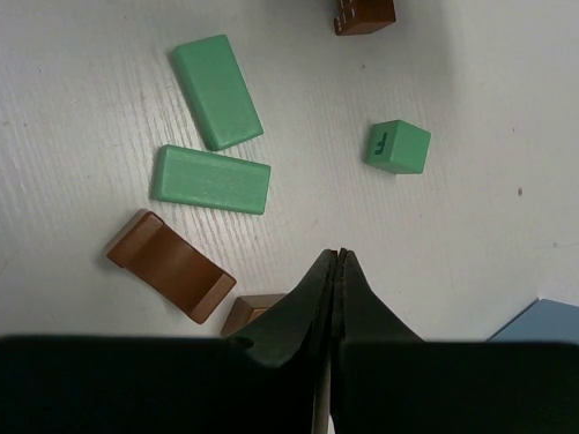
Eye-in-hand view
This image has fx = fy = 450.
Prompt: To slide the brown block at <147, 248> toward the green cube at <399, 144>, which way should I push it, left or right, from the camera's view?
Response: Right

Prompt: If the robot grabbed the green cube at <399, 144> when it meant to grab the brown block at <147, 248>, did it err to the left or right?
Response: Right

